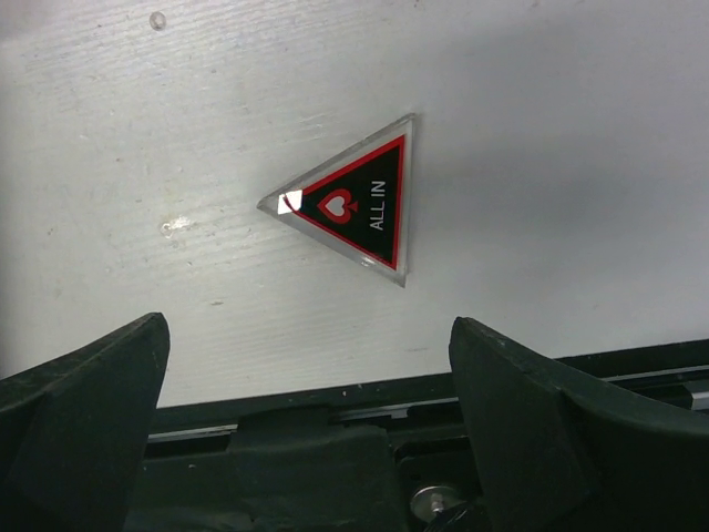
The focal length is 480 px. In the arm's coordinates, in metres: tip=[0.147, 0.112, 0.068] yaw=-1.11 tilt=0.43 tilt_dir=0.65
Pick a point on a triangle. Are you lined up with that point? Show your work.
Triangle: at (342, 202)
Spot straight below the gripper: (322, 246)
Gap right in the image: about 0.008 m
Gap up in the image: about 0.019 m
Image right, in the arm's axes = (cos(yaw), sin(yaw)) = (cos(-1.11), sin(-1.11)) = (0.445, -0.896)
Image up, in the arm's axes = (-sin(yaw), cos(yaw)) = (0.896, 0.445)
Move = gap right * image right + gap up * image up = 0.008 * (0.445, -0.896) + 0.019 * (0.896, 0.445) = (0.021, 0.001) m
Target = tip + move = (0.147, 0.112) + (0.021, 0.001) = (0.168, 0.113) m
Length of the move = sqrt(0.021^2 + 0.001^2) = 0.021 m
Lined up (within 0.02 m)? 0.021 >= 0.02, so no
